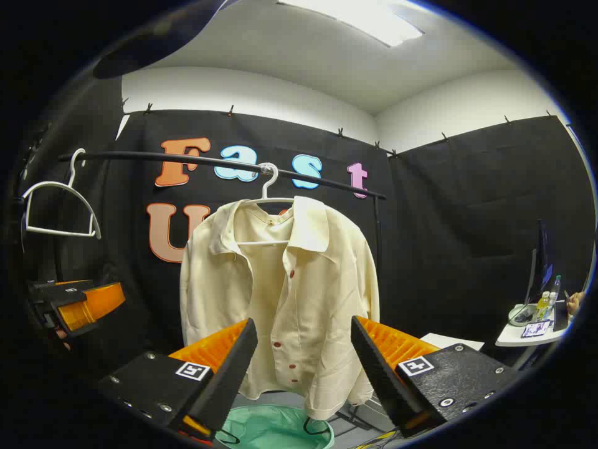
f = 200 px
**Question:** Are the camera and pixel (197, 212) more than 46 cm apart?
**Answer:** yes

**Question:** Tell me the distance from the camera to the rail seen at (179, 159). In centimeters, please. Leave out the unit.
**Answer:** 33.8

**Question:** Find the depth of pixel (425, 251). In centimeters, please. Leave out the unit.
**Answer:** 124.1

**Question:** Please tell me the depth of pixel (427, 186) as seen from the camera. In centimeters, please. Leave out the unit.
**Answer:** 128.8

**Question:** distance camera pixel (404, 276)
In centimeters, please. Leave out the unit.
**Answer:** 133.1

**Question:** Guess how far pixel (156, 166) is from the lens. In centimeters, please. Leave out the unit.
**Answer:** 78.6

